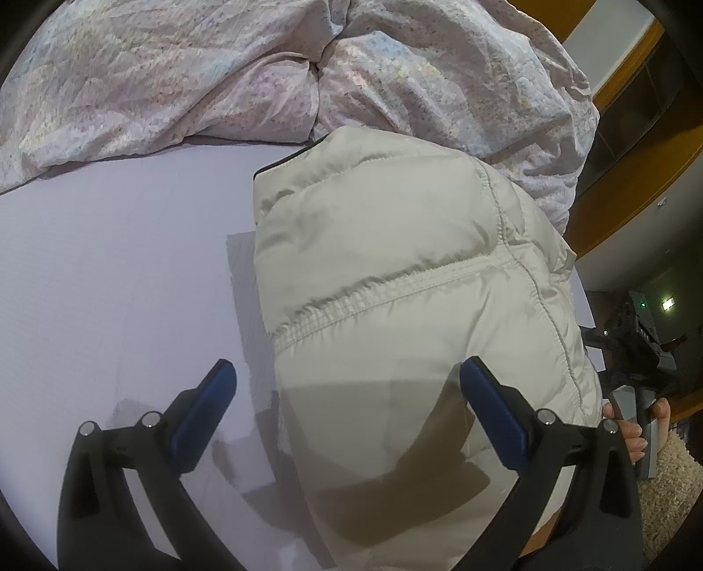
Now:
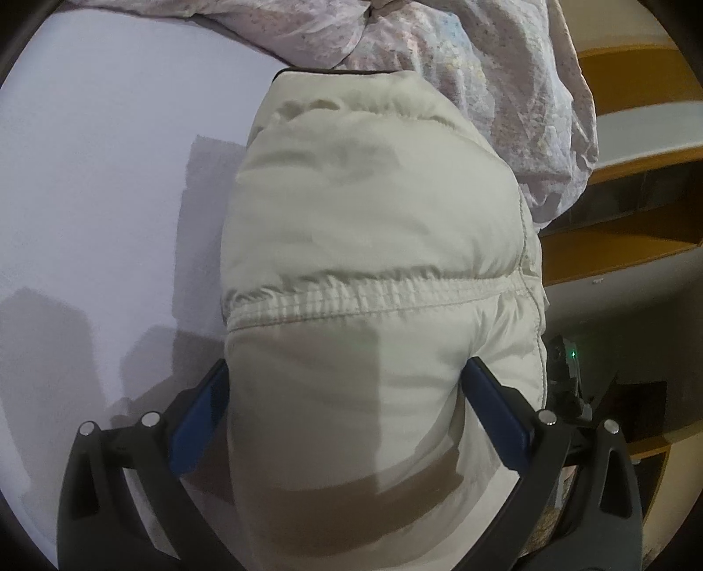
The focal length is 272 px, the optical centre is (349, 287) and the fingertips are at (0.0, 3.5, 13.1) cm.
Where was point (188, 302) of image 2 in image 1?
[253, 351]
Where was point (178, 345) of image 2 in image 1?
[253, 383]
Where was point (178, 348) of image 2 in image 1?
[252, 383]
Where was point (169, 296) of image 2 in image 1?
[241, 351]
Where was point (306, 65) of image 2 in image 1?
[290, 140]
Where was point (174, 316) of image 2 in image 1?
[246, 362]
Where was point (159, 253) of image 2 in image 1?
[226, 325]
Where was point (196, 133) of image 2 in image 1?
[225, 234]
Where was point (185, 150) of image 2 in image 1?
[222, 249]
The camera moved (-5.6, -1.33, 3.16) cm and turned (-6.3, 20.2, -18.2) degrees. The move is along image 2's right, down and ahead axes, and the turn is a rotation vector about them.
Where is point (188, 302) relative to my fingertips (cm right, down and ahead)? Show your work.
In image 1: (253, 351)
Lens distortion: too large to triangulate
Depth ≈ 12.0 cm
Right of the camera ≈ -8.2 cm
Down from the camera ≈ 0.8 cm
From the fingertips = (right, down, depth) - fingertips = (-8.2, 0.8, 12.0) - (0.0, 3.5, 13.1) = (-8.2, -2.7, -1.1) cm
Between the fingers? no
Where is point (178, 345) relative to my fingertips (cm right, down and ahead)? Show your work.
In image 1: (253, 383)
Lens distortion: too large to triangulate
Depth ≈ 11.2 cm
Right of the camera ≈ -8.4 cm
Down from the camera ≈ 2.8 cm
From the fingertips = (right, down, depth) - fingertips = (-8.4, 2.8, 11.2) - (0.0, 3.5, 13.1) = (-8.4, -0.7, -1.9) cm
Between the fingers? no
